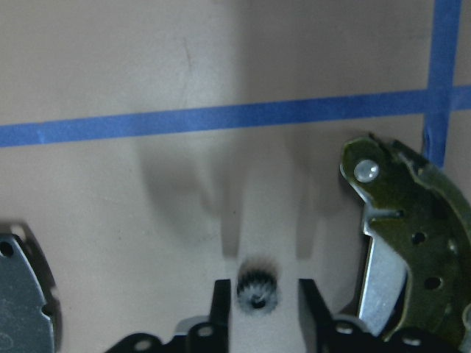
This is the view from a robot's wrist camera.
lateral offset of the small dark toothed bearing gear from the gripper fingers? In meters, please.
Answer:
0.002 m left
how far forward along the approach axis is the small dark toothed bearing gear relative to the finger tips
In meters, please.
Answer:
approx. 0.014 m
